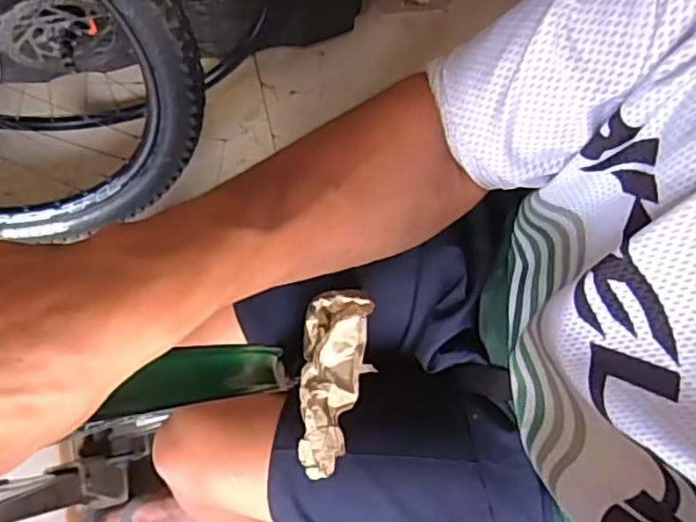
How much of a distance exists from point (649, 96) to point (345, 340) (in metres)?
0.323

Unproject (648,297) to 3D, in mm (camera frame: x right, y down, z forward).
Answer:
(130, 16, 295)

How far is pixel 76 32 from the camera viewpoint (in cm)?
83.9

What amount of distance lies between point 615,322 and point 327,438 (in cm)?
27.3

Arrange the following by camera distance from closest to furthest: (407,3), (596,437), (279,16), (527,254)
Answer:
(596,437) < (527,254) < (279,16) < (407,3)

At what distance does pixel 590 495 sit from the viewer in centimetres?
34.0

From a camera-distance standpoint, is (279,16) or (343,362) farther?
(279,16)

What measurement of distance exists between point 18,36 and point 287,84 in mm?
480

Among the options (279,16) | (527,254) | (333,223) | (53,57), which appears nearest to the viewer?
(333,223)

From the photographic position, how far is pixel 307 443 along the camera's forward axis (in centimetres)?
51.7

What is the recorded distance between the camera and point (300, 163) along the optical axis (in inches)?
13.46

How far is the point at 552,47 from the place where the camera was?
0.307m

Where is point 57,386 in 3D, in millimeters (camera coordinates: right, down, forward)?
(-110, 48, 246)

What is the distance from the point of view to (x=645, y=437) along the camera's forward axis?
28.6 cm

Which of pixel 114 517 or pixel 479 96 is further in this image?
pixel 114 517

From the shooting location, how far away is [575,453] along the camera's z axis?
14.65 inches

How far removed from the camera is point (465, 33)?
4.077ft

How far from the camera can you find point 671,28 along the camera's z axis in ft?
0.860

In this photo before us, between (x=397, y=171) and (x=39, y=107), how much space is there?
0.970 meters

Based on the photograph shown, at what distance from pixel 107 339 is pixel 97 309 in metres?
0.012

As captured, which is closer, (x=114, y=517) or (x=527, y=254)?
(x=527, y=254)

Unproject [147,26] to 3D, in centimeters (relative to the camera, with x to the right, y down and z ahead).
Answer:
(-22.2, -25.9, 72.1)

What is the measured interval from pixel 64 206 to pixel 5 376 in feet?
2.814
